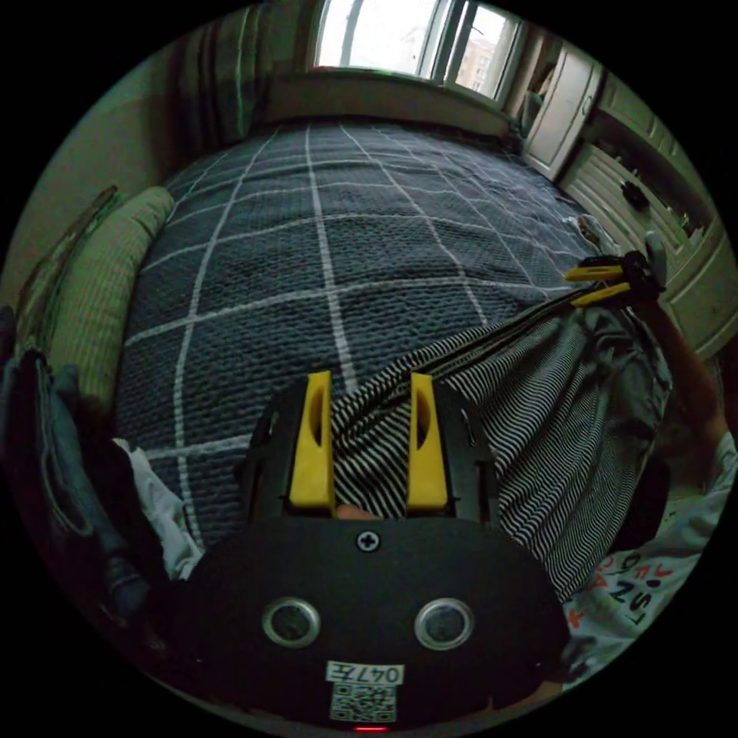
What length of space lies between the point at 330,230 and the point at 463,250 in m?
0.340

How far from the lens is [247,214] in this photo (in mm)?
448

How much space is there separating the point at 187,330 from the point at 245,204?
46.2 cm

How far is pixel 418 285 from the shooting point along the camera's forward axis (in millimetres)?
411

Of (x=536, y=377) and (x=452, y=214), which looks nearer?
(x=536, y=377)

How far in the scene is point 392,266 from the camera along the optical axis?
0.418 meters

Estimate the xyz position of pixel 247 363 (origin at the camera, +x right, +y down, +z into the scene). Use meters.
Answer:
(-0.200, -0.020, 0.313)

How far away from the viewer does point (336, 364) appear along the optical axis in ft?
1.089

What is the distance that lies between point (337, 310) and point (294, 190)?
52.3 centimetres

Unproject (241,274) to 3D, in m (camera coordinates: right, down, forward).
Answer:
(-0.272, -0.211, 0.373)

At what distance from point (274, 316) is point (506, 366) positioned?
0.425 metres

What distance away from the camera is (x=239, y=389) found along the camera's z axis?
29.6cm

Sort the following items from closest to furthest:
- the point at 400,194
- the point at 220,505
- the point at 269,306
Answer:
the point at 220,505 < the point at 269,306 < the point at 400,194

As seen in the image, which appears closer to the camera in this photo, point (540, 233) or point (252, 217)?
point (252, 217)

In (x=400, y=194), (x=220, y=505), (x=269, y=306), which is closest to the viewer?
(x=220, y=505)

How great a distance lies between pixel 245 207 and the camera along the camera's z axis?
459 mm

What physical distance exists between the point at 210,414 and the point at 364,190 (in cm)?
73.4

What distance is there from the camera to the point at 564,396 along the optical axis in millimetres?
347

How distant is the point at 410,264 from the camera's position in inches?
16.83

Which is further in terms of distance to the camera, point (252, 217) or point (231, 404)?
point (252, 217)

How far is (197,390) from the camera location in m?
0.284

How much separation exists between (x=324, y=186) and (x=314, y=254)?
0.369 meters

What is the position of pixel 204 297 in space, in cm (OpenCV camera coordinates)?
(-34.1, -16.0, 34.6)
